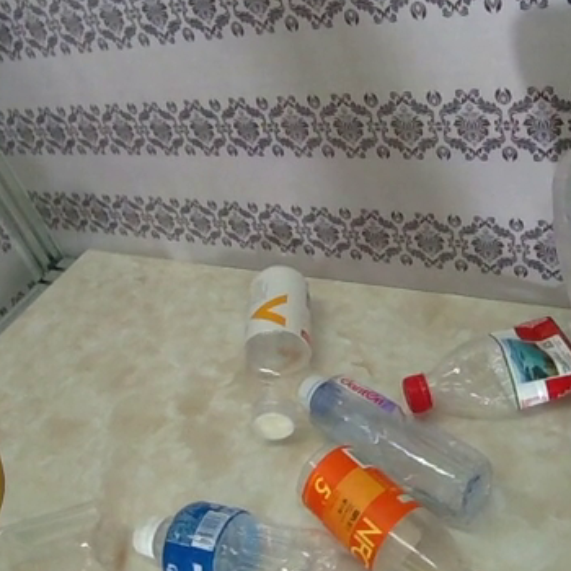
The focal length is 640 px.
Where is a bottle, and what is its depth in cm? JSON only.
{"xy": [444, 472], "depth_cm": 47.8}
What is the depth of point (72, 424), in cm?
67.7
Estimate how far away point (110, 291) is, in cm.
86.1
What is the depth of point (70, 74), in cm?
74.3
